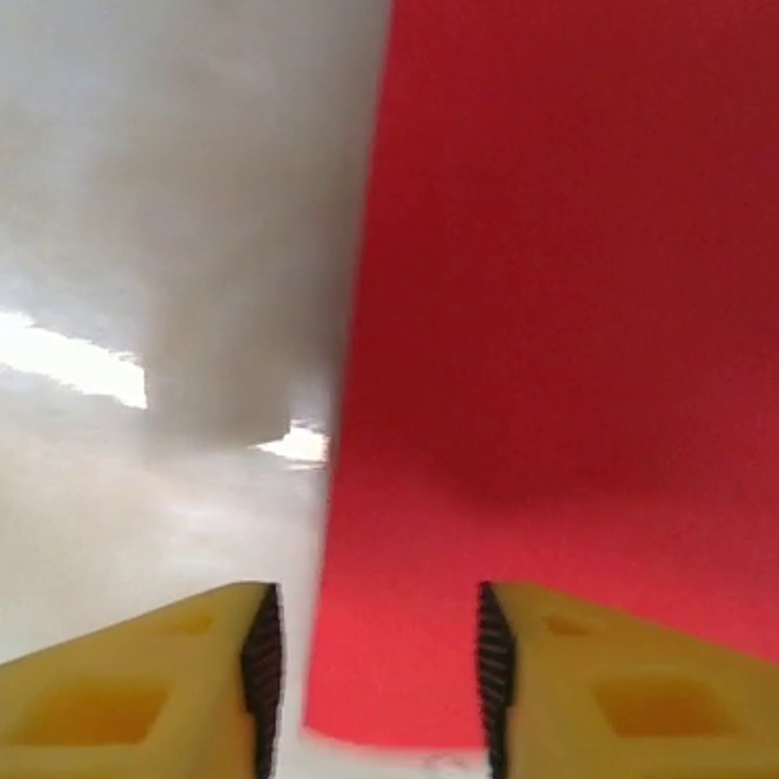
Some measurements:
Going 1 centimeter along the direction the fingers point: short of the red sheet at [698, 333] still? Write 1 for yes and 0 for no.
1
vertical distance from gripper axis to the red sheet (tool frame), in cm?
2.0 up
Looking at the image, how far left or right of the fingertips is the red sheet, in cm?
4.4 right
